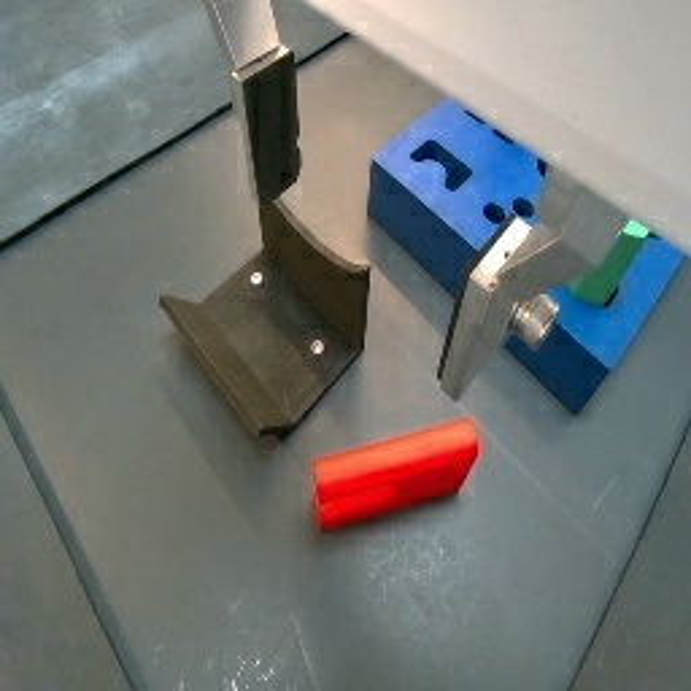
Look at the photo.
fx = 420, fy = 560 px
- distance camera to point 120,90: 426 millimeters
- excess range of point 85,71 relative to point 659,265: 89 millimeters
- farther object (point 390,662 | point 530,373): Point 530,373
